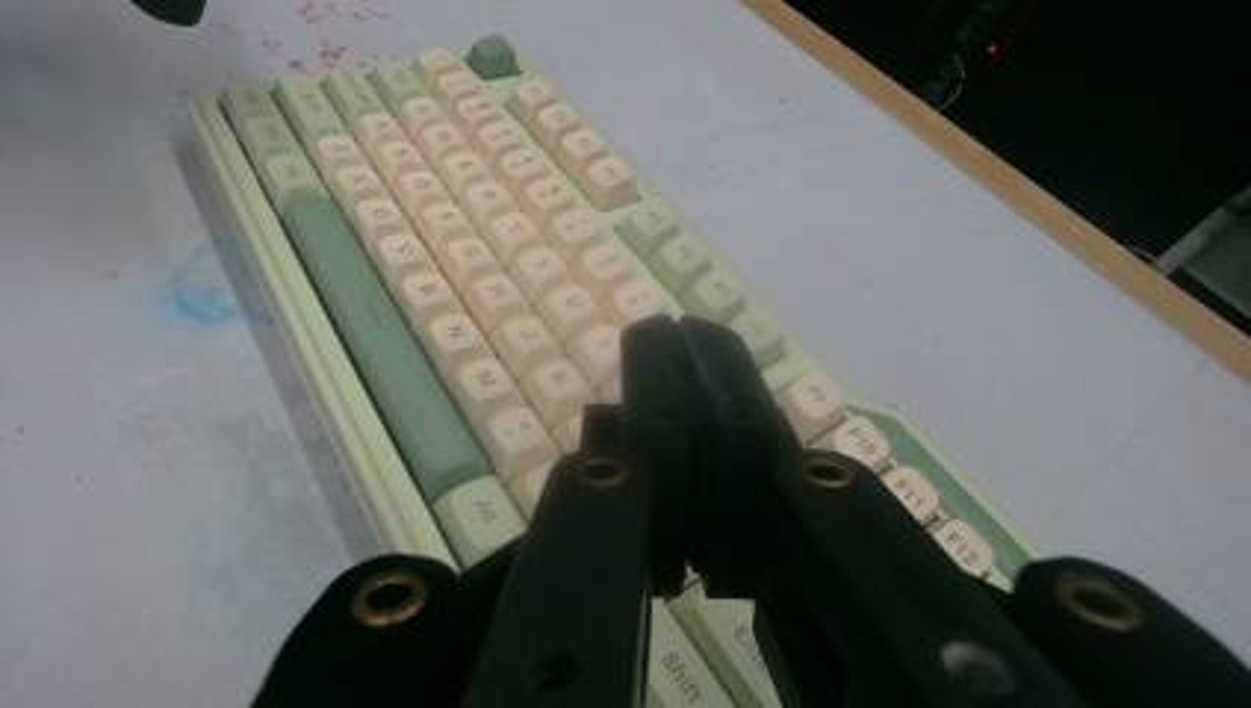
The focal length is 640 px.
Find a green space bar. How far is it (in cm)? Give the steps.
Location: (441, 452)
Edge pixels: (351, 355), (406, 326)
Apparent size = √((406 − 351)² + (355 − 326)²) = 62 px
Real size ≈ 1.7 cm
Distance from the camera = focal length × real size ÷ apparent size = 640 × 1.7 ÷ 62 = 17.5 cm
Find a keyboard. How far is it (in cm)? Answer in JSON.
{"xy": [467, 243], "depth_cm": 21.3}
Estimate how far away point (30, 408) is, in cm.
17.6
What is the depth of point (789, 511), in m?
0.070
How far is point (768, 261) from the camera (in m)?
0.296
